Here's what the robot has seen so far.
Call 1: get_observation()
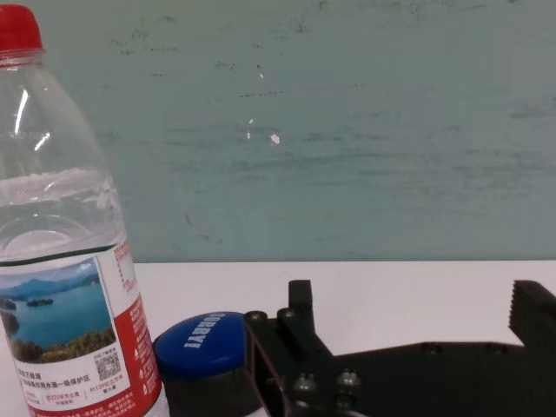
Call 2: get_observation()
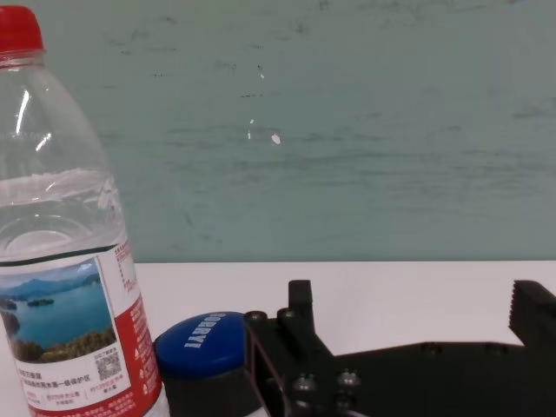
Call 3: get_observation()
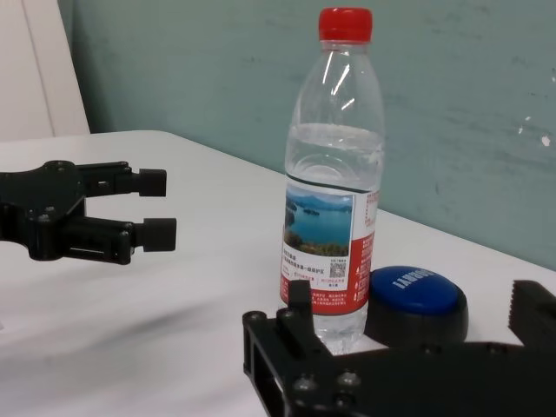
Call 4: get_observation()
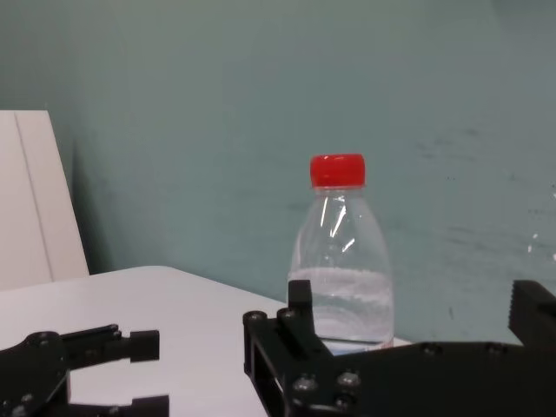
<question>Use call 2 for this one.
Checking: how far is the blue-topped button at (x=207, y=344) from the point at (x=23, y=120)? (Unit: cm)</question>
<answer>16.2</answer>
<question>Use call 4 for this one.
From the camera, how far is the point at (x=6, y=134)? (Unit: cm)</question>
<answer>114.2</answer>
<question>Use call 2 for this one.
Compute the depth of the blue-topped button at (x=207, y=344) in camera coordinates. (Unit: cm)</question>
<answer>31.4</answer>
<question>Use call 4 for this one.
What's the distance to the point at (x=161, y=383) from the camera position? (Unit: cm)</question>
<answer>52.8</answer>
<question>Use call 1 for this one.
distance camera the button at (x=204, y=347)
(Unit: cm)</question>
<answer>31.0</answer>
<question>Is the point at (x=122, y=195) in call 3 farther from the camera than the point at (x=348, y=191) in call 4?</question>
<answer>Yes.</answer>
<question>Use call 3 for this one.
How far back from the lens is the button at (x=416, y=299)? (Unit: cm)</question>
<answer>37.7</answer>
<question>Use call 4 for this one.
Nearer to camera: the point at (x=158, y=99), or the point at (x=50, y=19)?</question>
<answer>point at (x=158, y=99)</answer>
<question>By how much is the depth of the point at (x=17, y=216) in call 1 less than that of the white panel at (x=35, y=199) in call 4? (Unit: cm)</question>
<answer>91.8</answer>
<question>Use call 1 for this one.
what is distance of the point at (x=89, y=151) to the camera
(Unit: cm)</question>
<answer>23.7</answer>
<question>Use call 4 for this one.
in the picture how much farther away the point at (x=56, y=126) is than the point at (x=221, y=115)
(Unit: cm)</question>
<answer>54.4</answer>
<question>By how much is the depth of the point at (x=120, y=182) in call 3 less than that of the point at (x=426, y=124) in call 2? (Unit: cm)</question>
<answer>9.6</answer>
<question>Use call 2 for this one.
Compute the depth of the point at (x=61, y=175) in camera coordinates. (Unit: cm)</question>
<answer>22.4</answer>
